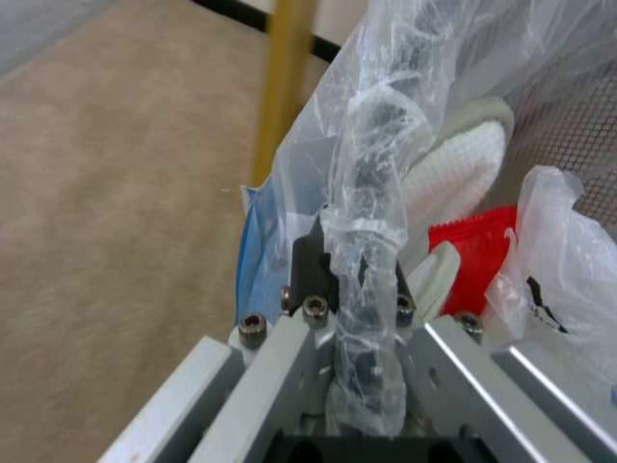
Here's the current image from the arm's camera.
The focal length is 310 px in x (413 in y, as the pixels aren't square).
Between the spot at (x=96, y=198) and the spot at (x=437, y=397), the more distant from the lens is the spot at (x=96, y=198).
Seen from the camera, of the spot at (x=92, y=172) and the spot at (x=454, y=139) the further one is the spot at (x=92, y=172).
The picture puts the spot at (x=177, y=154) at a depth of 59.7 centimeters.
